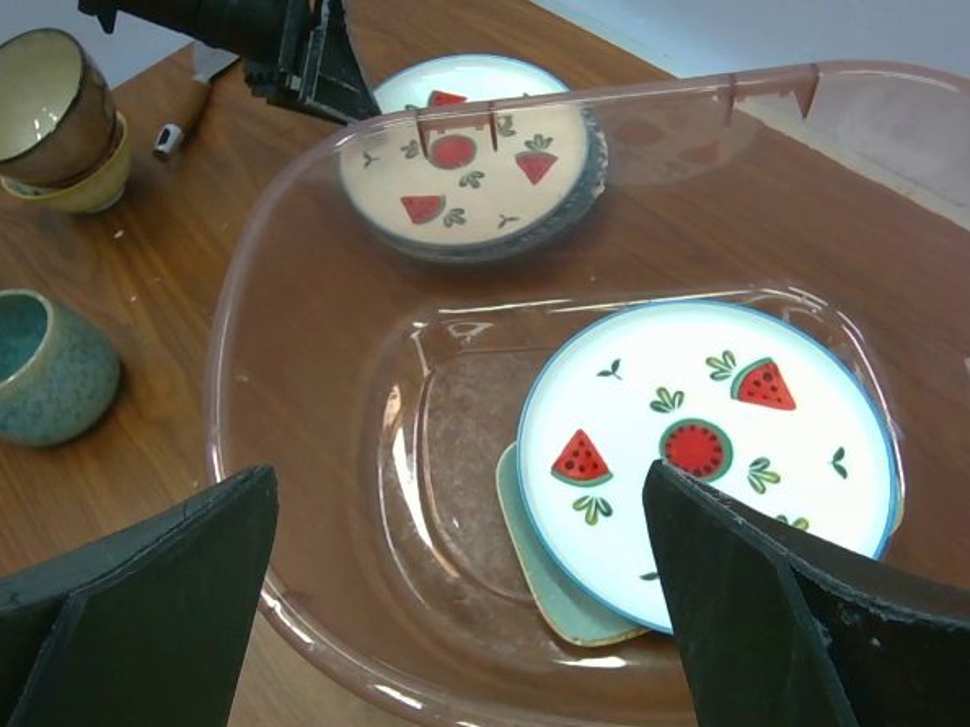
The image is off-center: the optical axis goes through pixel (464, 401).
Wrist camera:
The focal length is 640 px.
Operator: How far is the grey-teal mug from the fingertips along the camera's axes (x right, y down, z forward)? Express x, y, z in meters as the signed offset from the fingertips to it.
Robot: (-0.292, -0.030, 0.279)
